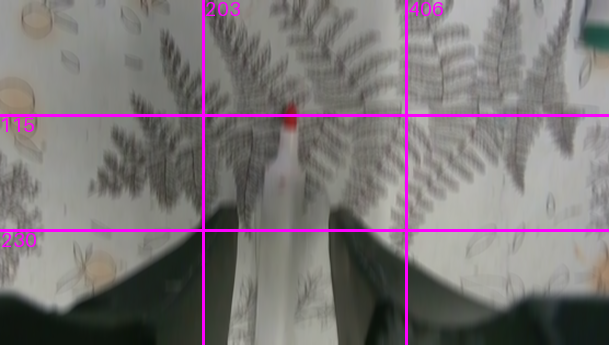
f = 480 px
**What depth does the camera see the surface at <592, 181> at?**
~0.163 meters

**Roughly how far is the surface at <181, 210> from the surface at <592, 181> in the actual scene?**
~0.138 meters

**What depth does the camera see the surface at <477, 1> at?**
~0.143 meters

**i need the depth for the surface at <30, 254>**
~0.150 meters

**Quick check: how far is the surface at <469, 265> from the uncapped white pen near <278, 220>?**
~0.069 meters

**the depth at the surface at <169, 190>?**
~0.149 meters

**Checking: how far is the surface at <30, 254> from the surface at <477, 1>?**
~0.162 meters

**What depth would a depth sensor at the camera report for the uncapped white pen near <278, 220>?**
~0.153 meters

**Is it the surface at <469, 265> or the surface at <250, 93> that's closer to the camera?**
the surface at <250, 93>

